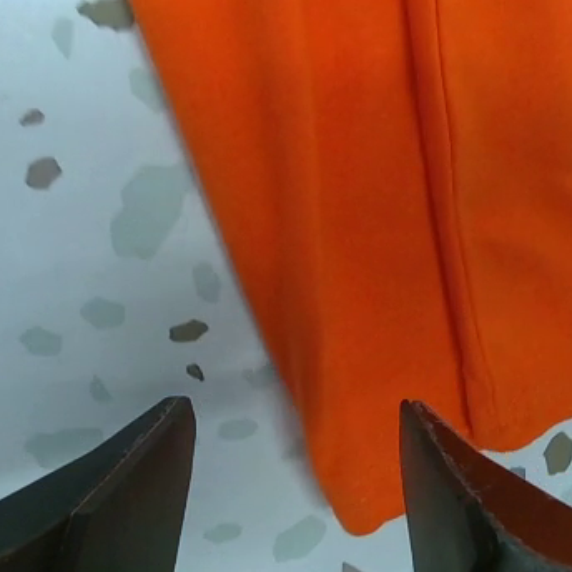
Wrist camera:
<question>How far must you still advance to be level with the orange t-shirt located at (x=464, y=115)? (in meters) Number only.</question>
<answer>0.076</answer>
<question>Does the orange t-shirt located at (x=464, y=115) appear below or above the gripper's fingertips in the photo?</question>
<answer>above</answer>
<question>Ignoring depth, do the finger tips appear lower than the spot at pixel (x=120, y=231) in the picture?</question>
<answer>yes</answer>
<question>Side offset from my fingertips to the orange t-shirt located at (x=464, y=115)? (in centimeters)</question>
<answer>right by 4.6</answer>
